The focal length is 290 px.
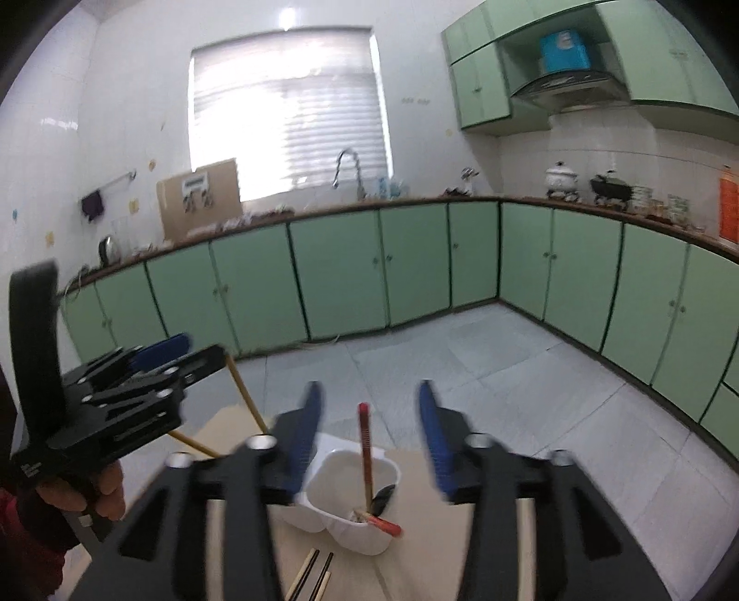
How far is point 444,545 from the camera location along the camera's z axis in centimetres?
23.0

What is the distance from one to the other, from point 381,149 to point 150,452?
2.39 m

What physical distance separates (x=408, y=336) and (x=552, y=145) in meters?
1.85

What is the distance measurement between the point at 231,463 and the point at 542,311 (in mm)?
1862

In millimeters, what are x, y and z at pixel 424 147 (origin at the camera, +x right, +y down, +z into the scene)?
(441, -1333, 1946)

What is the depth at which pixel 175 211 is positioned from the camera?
1.34 m

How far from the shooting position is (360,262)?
1556mm

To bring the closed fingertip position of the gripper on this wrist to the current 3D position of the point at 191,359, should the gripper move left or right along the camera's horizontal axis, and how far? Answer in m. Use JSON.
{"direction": "left", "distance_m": 0.116}

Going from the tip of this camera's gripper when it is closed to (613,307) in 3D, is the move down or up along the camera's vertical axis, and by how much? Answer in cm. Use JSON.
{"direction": "up", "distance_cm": 7.3}

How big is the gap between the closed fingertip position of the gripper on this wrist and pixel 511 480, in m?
0.08

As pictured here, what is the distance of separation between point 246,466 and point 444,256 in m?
1.77

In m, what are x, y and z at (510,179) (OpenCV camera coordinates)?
(1.278, -1.227, 2.124)

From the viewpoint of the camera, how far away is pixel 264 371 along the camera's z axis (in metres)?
1.49

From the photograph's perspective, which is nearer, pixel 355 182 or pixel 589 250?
pixel 589 250

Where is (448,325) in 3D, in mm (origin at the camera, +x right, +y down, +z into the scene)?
(506, 65, 1770)

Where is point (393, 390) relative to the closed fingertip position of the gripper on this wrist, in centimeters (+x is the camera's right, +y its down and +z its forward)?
(10.8, 30.8, 112.9)

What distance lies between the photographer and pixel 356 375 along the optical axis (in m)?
1.40

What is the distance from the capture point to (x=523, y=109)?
135.5cm

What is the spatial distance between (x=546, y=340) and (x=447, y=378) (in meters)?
0.71

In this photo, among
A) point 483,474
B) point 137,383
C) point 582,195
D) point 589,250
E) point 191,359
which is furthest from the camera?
point 582,195

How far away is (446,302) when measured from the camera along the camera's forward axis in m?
1.84

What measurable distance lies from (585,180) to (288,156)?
6.903ft

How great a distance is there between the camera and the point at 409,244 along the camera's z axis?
1.60 metres

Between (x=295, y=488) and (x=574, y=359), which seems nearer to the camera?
(x=295, y=488)

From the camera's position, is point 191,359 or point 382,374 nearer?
point 191,359

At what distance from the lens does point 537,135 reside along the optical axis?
1628mm

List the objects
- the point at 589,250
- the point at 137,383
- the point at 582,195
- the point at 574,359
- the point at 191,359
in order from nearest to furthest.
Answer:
the point at 137,383 < the point at 191,359 < the point at 589,250 < the point at 574,359 < the point at 582,195
